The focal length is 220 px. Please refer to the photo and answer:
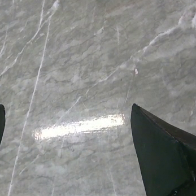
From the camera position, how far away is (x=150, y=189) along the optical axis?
115 millimetres

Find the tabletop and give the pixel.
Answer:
(75, 61)

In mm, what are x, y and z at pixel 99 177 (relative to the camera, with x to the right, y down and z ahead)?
(1, 98, 285)

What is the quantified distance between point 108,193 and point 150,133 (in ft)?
0.628

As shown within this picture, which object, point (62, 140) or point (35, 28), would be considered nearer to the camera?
point (62, 140)

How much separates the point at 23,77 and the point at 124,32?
0.180 m

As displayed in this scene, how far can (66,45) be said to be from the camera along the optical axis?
33.8cm

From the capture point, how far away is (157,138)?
0.340 ft

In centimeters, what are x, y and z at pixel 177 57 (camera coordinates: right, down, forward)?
(9.4, -4.8, 27.4)

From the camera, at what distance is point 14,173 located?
334 mm

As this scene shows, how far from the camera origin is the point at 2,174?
0.343m

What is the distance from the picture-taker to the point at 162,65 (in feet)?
0.914

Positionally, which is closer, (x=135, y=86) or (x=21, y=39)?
(x=135, y=86)

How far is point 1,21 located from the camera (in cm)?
40.7

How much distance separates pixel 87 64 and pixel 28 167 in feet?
0.576

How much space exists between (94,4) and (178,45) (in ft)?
0.465

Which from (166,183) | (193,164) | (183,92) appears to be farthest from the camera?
(183,92)

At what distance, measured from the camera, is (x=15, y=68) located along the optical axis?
1.217ft
